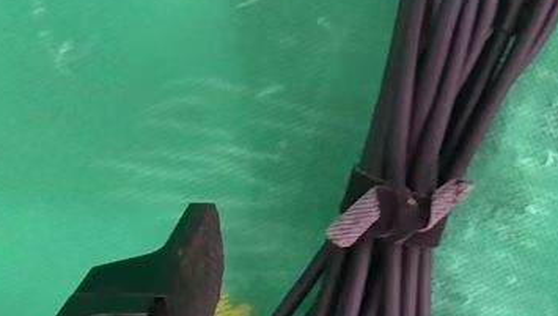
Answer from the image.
farther from camera: the spot at <167, 290> than the spot at <87, 110>?
no

farther from camera: the spot at <225, 217> than the spot at <439, 44>?
yes

farther from camera: the spot at <239, 10> than the spot at <135, 288>?
yes

Can you tell how far the spot at <486, 99> is from the camera? Report lengths in centimetres. No need to be exact.
14 cm

Not the pixel distance, the real one: how far is the spot at <167, 290> from the spot at <87, 110>? Report lengths in centimetres. No need to be exact.
7 cm

What is the Euclidean distance between the spot at <225, 217> and the spot at <135, 288>? Report lengths in centimetres. No need to be exact.
5 cm

